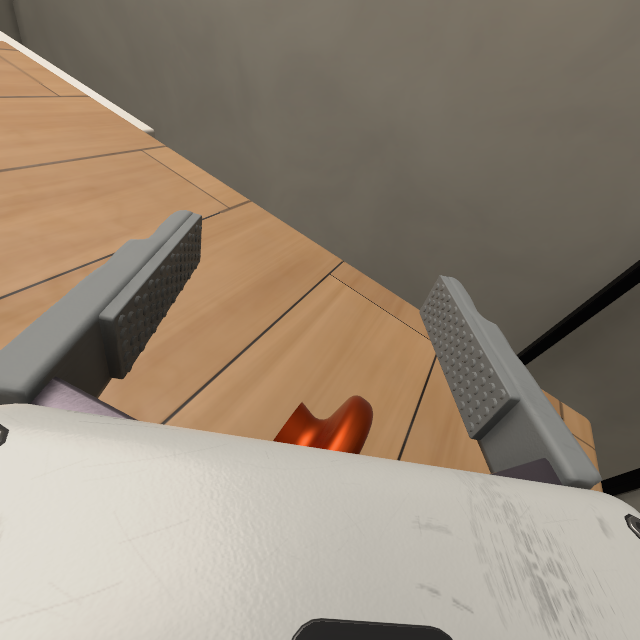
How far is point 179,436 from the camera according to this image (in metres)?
0.04

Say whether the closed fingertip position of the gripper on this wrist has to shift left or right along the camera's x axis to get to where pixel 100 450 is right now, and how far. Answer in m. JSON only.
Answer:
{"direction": "left", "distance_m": 0.028}

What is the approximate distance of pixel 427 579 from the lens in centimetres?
3.9

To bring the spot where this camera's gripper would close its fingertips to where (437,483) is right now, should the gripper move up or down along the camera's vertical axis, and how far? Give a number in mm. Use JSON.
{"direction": "down", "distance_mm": 48}

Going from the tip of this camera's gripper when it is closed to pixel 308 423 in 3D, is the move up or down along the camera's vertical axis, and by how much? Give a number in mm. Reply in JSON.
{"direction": "down", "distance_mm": 53}

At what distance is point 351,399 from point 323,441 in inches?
0.66

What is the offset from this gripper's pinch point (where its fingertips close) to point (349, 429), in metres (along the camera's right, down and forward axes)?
(0.007, 0.051, -0.063)

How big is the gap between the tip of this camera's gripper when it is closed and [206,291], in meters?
0.21

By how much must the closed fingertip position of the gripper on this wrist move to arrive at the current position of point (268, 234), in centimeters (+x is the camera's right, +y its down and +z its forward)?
(-6.7, -8.8, 27.4)

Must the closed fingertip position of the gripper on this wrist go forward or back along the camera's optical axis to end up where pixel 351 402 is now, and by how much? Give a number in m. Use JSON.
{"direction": "back", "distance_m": 0.052}

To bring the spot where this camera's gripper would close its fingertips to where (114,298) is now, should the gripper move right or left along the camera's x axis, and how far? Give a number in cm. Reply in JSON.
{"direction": "left", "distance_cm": 5.2}

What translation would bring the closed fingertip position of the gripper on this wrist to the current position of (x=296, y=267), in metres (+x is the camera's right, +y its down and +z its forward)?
(-0.029, -0.041, 0.247)

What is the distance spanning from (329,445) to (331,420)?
0.01 m

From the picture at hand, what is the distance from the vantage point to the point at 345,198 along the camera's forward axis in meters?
1.19

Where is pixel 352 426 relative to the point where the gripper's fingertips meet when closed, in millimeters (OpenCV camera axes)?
(8, 50, -62)

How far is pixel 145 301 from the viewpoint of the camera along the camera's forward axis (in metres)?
0.09

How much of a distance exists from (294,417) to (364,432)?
21 mm

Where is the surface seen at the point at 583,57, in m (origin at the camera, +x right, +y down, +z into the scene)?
(0.606, -0.604, 0.742)

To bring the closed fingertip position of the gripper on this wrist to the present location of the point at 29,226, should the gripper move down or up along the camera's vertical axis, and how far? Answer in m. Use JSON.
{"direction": "up", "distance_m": 0.063}

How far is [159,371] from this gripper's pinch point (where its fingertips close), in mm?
172
